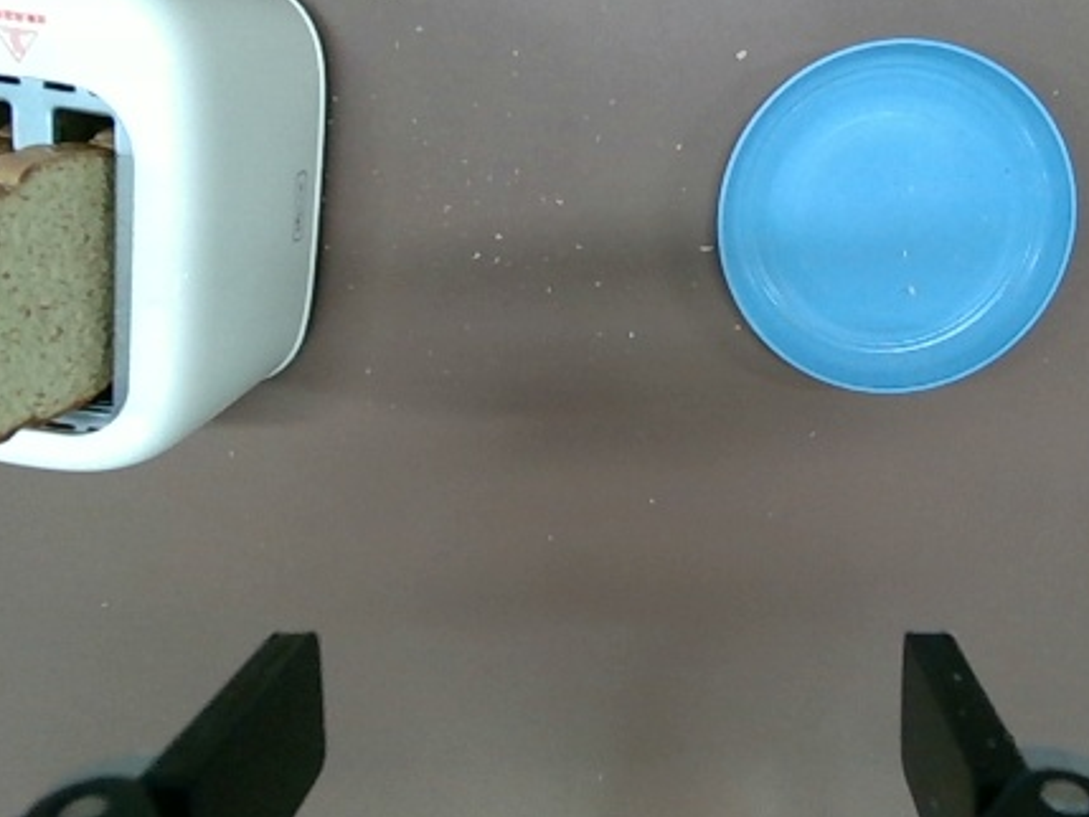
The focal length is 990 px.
[request] Is a right pan the correct fix for the slice at (6, 257) being off-centre?
[reply] no
[request] Set down on a tray, which would leave less free space on it, the slice at (6, 257) or the blue plate at (899, 191)?
[reply] the blue plate
